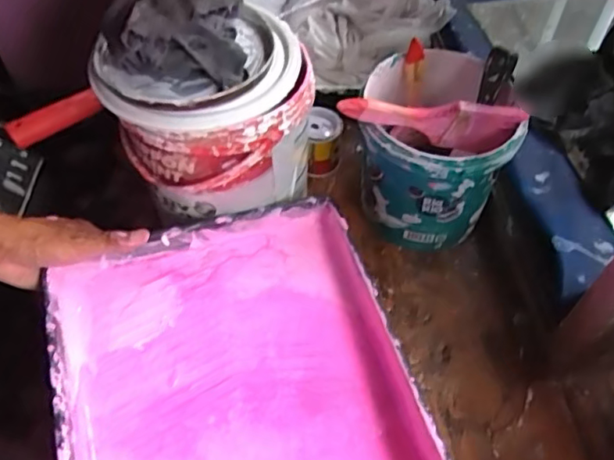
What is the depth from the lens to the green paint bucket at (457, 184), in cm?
61.4
